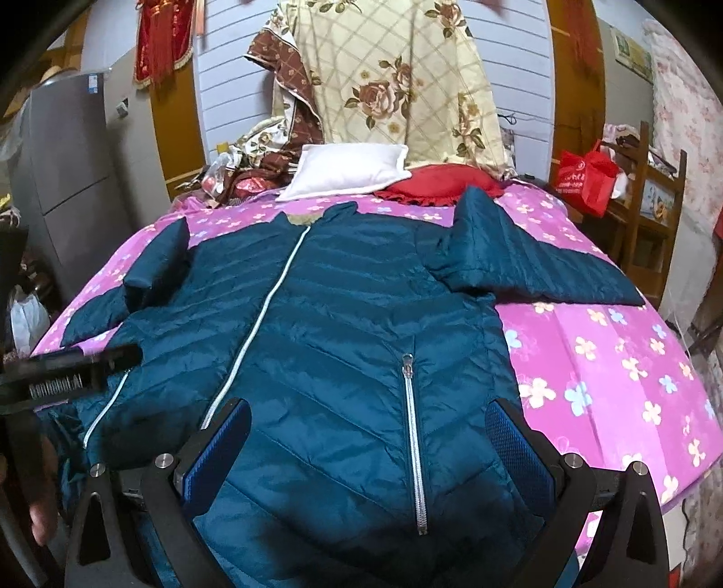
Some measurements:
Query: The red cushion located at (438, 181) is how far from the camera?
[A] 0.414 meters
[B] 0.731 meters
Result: B
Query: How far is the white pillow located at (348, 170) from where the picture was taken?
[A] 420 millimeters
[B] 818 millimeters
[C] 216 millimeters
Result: B
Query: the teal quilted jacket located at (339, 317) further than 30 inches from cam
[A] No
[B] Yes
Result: A
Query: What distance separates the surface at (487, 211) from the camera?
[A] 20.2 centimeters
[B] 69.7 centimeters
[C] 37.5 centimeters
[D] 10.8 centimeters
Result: C
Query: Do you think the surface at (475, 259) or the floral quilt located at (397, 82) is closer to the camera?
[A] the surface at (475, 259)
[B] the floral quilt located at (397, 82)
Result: A
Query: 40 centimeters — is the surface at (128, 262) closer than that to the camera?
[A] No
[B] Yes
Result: A
